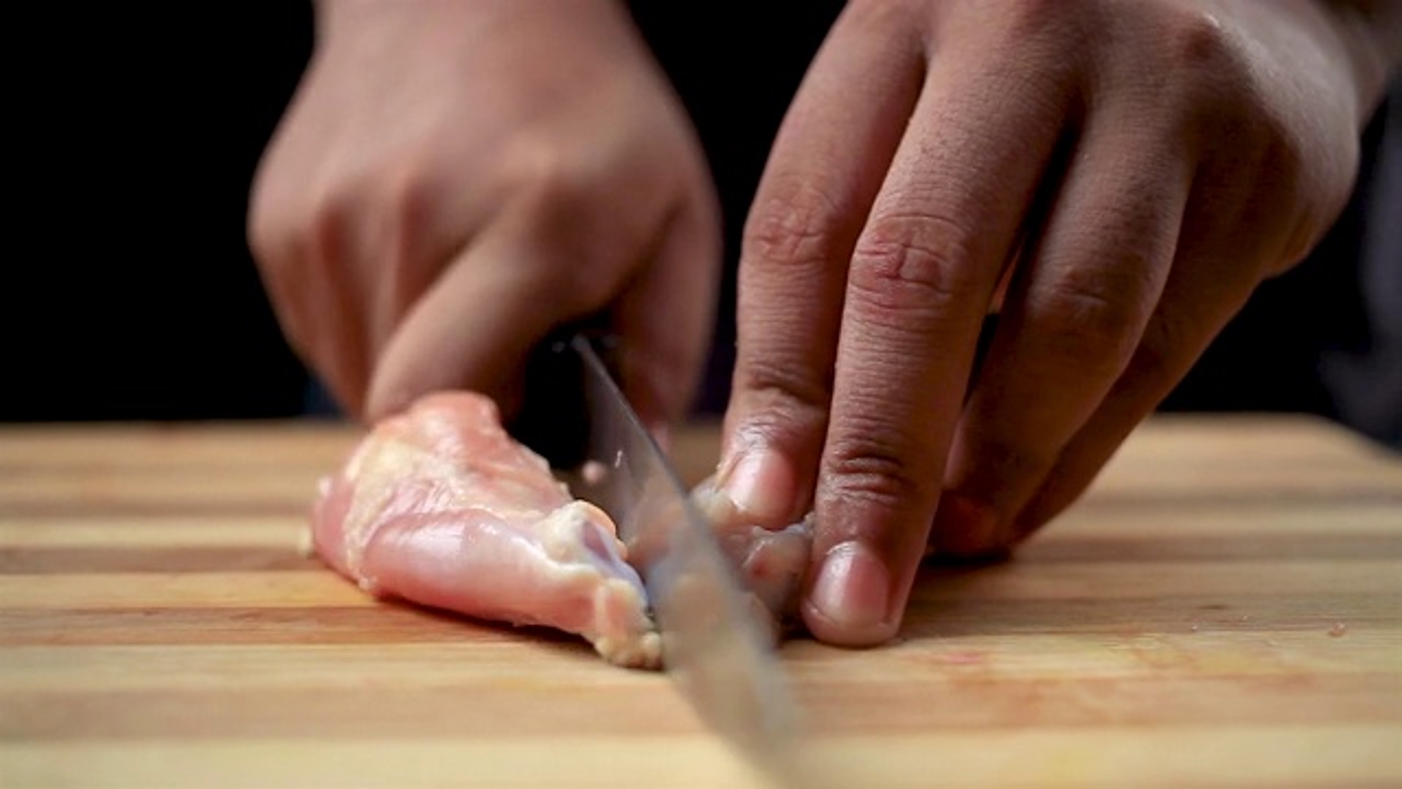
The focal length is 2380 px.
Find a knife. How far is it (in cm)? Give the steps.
Pixel: (662, 542)
Opposite edges: (548, 340), (785, 765)
Span in pixels = sqrt((785 - 548)^2 + (765 - 340)^2) = 487 px
Real span ≈ 7.5 cm
Depth = focal length * real span / span in pixels = 2380 * 7.5 / 487 = 36.7 cm
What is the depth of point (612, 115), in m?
0.500
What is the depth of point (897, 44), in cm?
39.5
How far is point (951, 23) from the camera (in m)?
0.390
